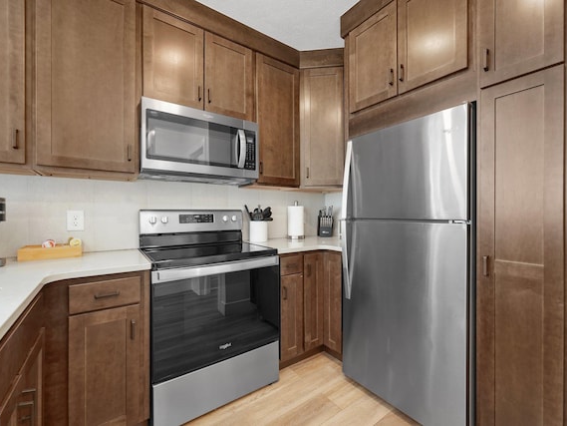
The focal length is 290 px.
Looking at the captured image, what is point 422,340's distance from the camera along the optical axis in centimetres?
151

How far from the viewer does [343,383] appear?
2.03 metres

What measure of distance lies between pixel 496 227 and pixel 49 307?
199 cm

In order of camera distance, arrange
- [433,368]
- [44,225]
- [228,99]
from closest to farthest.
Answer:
[433,368] → [44,225] → [228,99]

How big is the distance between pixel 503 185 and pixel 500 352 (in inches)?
29.0

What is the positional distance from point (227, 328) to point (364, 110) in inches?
66.0

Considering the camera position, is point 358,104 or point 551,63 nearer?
point 551,63

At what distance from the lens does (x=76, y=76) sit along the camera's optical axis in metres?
1.61

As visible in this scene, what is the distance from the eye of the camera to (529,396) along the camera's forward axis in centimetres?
116

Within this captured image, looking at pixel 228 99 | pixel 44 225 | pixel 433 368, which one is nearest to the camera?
pixel 433 368

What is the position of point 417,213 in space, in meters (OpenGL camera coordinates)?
(0.70, 0.00, -1.52)

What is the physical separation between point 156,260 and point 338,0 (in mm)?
1958

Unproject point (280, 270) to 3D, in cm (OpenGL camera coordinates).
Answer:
(-2, -41, -207)

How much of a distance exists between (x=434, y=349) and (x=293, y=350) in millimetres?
1038

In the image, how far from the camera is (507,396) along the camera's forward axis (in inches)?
48.5

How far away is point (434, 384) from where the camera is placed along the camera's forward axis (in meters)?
1.46

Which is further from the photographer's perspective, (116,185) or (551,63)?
(116,185)

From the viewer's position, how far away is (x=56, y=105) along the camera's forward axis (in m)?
1.57

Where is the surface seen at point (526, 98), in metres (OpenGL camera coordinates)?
(1.00, 0.47, -1.16)

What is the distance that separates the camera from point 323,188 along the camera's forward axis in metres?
2.50

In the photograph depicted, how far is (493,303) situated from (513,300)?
83 mm

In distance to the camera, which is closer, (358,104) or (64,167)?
(64,167)

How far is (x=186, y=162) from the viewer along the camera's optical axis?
6.19 feet
